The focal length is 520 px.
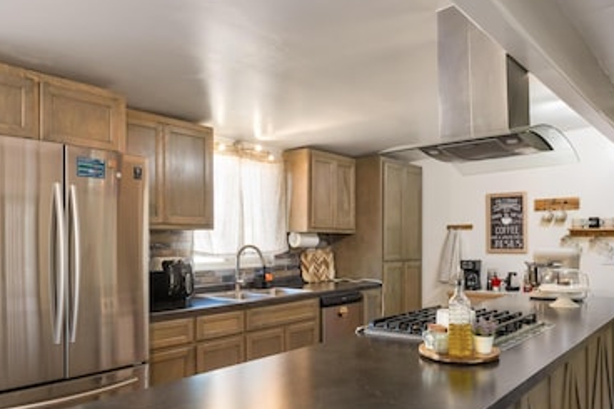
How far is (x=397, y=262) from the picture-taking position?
5.44 meters

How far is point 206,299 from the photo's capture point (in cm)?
387

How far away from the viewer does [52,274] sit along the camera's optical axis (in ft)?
8.18

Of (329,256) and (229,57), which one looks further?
(329,256)

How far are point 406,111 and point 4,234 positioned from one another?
2672 mm

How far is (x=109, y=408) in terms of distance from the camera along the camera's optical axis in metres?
1.38

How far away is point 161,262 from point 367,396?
2.83 metres

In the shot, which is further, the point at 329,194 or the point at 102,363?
the point at 329,194

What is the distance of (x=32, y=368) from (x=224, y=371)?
3.94 ft

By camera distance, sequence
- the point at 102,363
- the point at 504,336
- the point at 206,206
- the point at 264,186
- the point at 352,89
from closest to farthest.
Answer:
the point at 504,336 → the point at 102,363 → the point at 352,89 → the point at 206,206 → the point at 264,186

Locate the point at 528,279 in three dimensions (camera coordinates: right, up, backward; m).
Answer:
(1.85, -0.63, -4.26)

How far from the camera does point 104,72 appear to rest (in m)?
2.94

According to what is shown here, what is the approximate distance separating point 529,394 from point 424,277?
3935 mm

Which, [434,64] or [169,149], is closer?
[434,64]

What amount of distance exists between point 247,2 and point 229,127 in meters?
2.17

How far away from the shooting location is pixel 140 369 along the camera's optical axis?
112 inches

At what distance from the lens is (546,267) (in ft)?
14.3

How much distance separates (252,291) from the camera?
4499 mm

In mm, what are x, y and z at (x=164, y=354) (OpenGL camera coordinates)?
(-880, -932, -3148)

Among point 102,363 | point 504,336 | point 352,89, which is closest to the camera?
point 504,336

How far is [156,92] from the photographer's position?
3.31 meters

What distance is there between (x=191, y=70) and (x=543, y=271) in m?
3.18

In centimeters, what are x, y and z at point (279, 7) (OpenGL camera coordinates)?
(-11, 79, -219)
